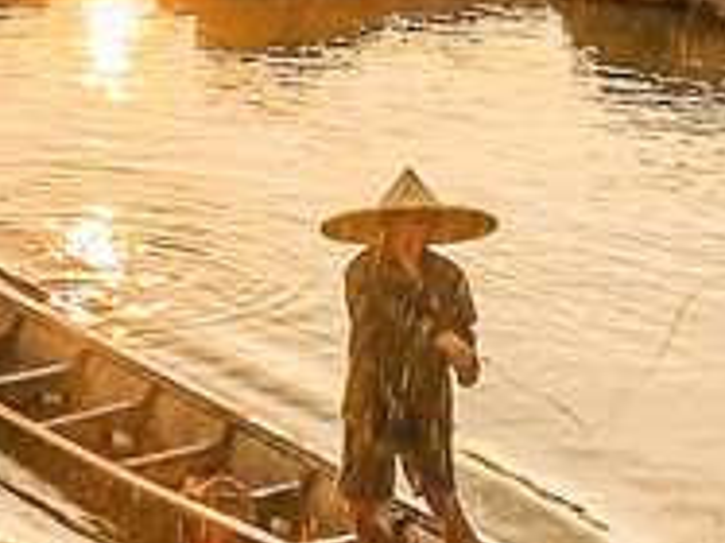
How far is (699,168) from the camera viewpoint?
28.8 m

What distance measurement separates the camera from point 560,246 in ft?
83.4

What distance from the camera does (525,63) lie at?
35652mm

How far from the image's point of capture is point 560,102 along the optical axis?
32869 mm

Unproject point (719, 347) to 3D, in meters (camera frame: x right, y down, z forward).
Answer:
(2.62, 0.56, 21.89)

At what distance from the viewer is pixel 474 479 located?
18.4m

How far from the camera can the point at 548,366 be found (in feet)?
70.0

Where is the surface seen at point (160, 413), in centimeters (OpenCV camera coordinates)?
(-124, 87, 1835)

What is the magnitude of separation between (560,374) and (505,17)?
61.9 ft

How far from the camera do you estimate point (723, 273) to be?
24350mm

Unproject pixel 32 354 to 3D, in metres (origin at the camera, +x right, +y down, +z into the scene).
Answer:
(-2.23, 0.56, 20.11)

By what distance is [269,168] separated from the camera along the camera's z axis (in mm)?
28812

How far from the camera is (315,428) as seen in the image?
780 inches
